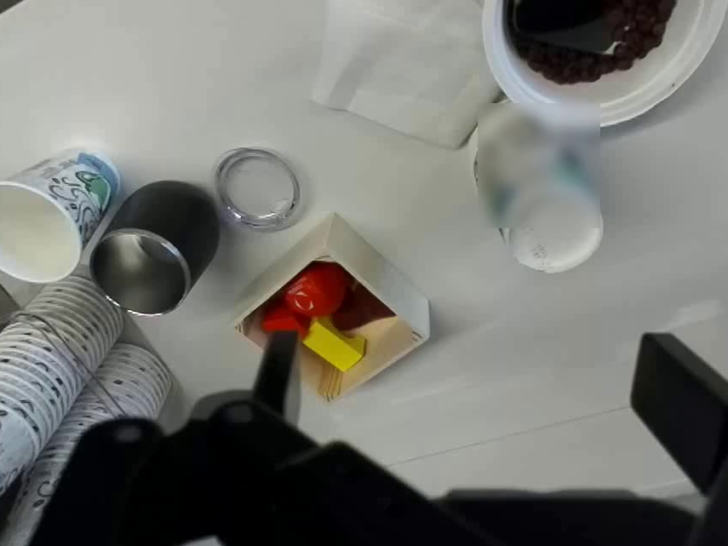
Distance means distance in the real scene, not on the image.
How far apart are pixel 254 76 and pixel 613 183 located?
313 millimetres

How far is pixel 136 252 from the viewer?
0.487 meters

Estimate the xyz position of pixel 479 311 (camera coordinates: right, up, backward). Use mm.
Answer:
(113, -38, -616)

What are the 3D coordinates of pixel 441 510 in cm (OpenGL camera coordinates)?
(1.0, -3.2, -8.4)

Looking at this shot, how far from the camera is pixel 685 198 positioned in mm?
537

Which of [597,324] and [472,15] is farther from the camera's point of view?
[597,324]

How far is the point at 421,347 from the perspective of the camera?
2.118ft

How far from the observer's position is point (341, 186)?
1.821 ft

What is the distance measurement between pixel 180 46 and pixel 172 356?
0.333 metres

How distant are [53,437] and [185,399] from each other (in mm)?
171

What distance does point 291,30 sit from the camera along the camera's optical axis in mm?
490

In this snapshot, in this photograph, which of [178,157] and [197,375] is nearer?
[178,157]

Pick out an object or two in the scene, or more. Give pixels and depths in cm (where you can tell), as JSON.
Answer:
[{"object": "counter", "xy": [181, 75], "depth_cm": 51.4}, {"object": "wooden box", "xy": [375, 273], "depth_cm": 55.7}, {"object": "white bowl", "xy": [702, 33], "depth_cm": 42.4}, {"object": "clear lid", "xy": [258, 188]}, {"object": "folded white paper", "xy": [406, 66], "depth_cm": 49.0}]

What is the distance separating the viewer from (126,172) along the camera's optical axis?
0.561 meters

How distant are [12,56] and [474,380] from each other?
0.528 m

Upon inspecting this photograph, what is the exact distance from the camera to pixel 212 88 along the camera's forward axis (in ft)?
1.697

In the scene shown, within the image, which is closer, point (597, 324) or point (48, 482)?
point (48, 482)

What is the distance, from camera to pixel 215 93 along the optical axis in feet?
1.705
